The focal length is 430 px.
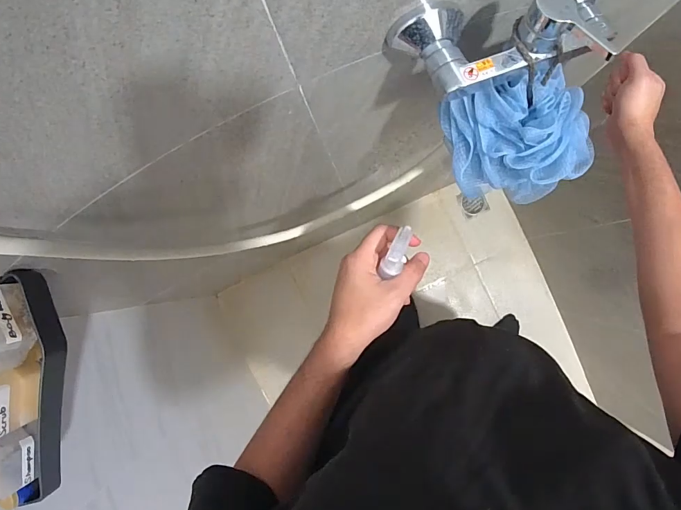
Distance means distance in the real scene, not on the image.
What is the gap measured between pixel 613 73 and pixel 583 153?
0.606 ft

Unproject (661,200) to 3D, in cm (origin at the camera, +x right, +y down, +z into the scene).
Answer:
(32.3, -5.6, 34.1)

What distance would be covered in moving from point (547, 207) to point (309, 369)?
1125 millimetres

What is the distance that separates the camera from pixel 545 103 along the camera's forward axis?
12.47 inches

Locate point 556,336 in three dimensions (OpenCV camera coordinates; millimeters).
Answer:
(749, 295, 1342)

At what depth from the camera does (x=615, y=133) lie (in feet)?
1.334

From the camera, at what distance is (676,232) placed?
319mm

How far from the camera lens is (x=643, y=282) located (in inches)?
13.73

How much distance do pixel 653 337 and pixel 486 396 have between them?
7.13 inches

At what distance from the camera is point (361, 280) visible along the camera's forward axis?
16.66 inches

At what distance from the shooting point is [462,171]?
0.373 meters

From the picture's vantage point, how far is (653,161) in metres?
0.356

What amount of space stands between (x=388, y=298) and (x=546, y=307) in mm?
1144

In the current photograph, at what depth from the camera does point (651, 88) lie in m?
0.357

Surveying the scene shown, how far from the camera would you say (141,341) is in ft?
3.009

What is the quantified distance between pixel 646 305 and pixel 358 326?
0.293 m

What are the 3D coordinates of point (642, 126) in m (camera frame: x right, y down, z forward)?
(0.327, -0.146, 0.368)
